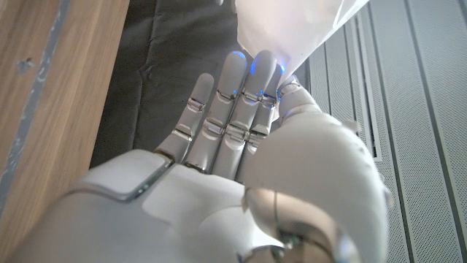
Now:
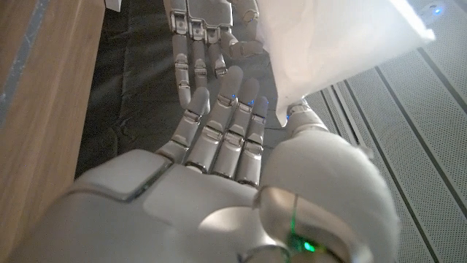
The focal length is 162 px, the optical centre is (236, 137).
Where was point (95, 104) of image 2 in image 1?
[125, 44]
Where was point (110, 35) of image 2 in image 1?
out of view
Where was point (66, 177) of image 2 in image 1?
[98, 105]
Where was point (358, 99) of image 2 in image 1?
[390, 98]
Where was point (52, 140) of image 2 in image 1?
[90, 68]
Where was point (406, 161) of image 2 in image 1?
[419, 172]
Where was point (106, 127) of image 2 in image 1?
[133, 68]
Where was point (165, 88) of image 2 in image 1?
[192, 41]
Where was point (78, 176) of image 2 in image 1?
[107, 107]
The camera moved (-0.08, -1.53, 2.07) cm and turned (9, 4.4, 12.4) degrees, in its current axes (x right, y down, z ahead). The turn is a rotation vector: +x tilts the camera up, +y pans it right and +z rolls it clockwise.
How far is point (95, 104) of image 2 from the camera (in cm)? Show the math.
Match in image 1: (125, 44)
Lens distortion: small, but non-square pixels can throw off triangulation
Estimated depth ≈ 51.2 cm
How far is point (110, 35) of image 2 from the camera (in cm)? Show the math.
Match in image 1: out of view, so can't triangulate
Estimated depth ≈ 62.6 cm
